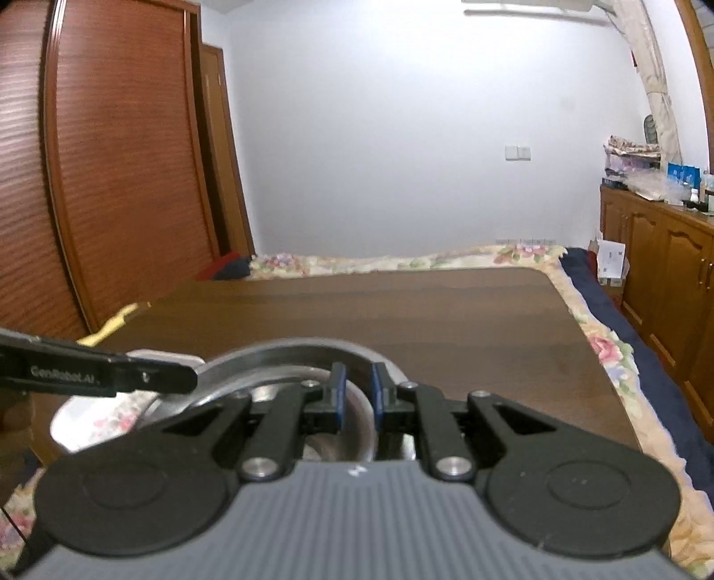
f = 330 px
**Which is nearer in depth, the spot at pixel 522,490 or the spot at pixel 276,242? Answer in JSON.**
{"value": "spot at pixel 522,490"}

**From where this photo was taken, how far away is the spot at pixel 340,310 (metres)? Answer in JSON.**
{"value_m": 0.411}

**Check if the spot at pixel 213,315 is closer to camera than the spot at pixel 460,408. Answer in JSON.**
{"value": false}

